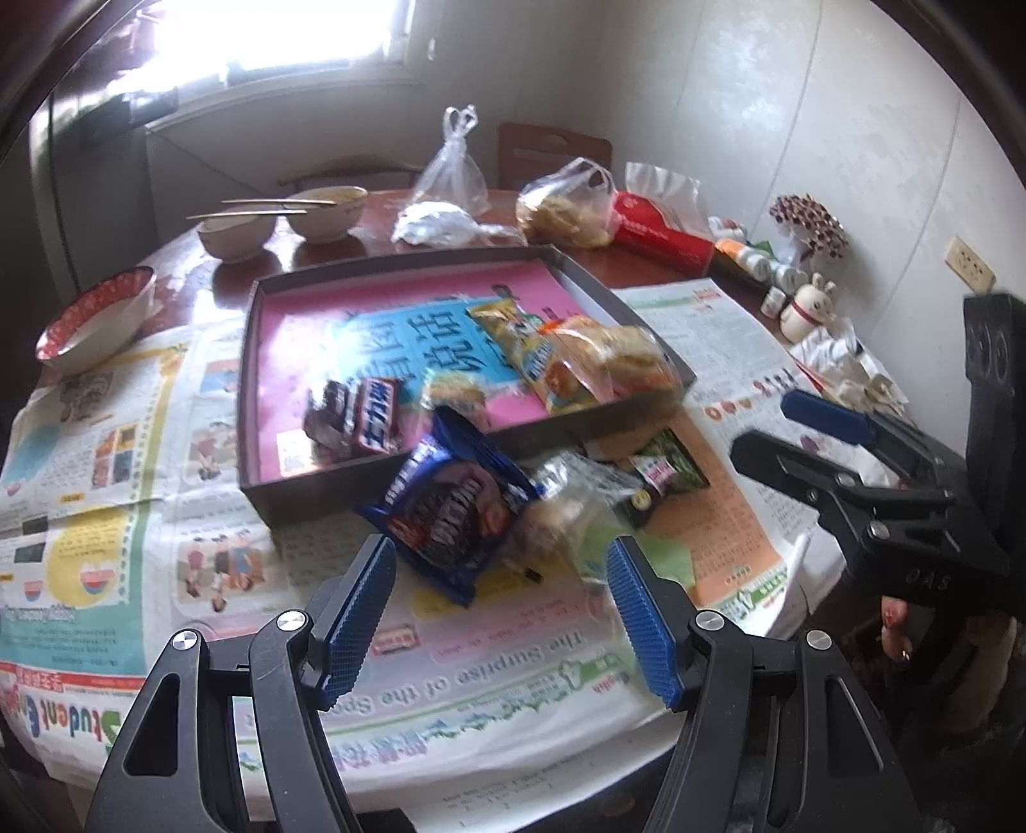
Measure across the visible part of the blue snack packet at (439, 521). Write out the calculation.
Actual size ≈ 6.8 cm
Endpoints: (407, 562), (497, 451)
Size in the image = sqrt((497 - 407)^2 + (562 - 451)^2) = 143 px
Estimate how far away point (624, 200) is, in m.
0.518
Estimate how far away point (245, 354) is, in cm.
22.1
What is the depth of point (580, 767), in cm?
13.6
